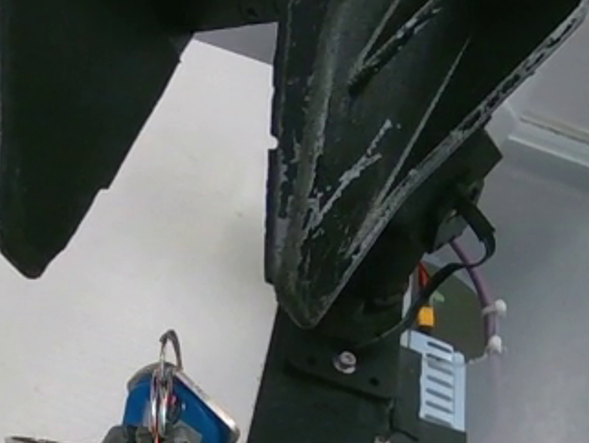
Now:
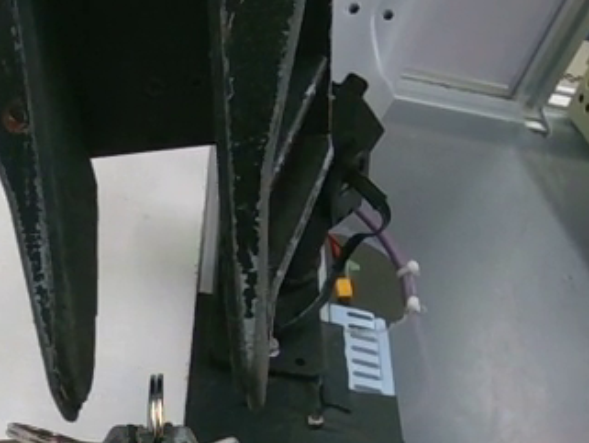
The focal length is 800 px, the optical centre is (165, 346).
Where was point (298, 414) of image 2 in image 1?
[365, 433]
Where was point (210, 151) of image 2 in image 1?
hidden
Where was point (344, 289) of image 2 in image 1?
[426, 318]
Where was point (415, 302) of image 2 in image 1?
[497, 342]
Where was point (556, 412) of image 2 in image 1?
out of view
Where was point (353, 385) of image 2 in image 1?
[423, 414]
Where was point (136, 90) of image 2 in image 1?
moved
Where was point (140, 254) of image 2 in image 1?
[229, 250]
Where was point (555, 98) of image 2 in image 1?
out of view
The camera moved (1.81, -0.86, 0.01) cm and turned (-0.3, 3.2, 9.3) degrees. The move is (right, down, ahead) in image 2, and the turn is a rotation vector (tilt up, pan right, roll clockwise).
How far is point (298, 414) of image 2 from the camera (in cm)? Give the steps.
Match in image 1: (365, 433)
Lens distortion: small
Without the rotation = (365, 433) rotated by (0.3, -3.2, -9.3) degrees = (329, 398)
Shift in x = 329 - 298 = 31 px
Pixels from centre = 329 - 165 = 164 px
Depth = (focal length · move right - pixels from centre · move ahead) / shift = (800 · 1.81 - 164 · 0.01) / 31 = (1448 - 1.64) / 31 = 1446.36 / 31 = 46.7 cm
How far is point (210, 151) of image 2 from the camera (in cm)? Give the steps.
Match in image 1: hidden, so can't triangulate
Estimated depth ≈ 61.3 cm
